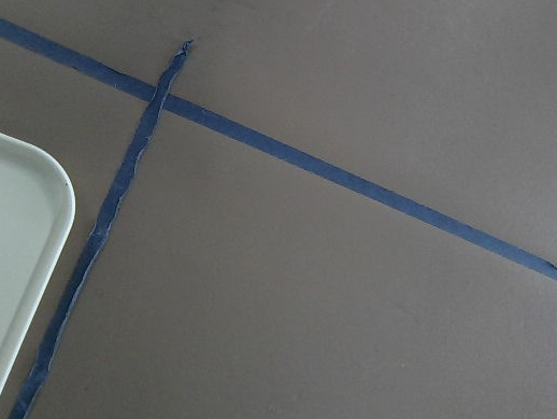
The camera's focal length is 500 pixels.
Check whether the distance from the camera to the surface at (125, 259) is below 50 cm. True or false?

true

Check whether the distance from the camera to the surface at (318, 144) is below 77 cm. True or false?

true

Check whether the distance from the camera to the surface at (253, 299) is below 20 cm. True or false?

false

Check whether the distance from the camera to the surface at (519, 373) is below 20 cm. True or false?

false

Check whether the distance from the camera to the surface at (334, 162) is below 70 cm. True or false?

true

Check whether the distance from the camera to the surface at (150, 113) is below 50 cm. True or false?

true

